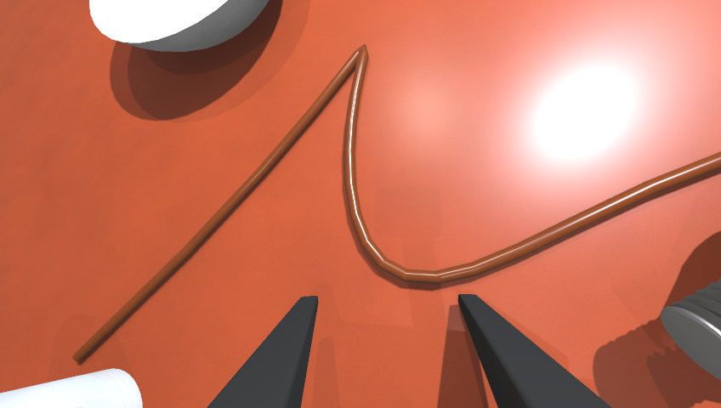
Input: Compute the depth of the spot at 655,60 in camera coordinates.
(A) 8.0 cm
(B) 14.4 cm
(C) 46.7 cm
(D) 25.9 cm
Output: (B) 14.4 cm
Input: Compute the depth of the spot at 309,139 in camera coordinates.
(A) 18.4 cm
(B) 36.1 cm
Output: (A) 18.4 cm
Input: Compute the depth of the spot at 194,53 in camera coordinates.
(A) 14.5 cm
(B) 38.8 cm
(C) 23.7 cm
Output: (C) 23.7 cm
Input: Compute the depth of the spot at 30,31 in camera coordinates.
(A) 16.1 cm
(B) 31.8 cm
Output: (B) 31.8 cm
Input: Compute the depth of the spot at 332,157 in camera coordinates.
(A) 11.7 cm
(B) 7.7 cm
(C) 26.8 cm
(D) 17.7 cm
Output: (D) 17.7 cm
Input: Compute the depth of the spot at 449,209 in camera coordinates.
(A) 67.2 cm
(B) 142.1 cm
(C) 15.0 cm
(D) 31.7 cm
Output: (C) 15.0 cm
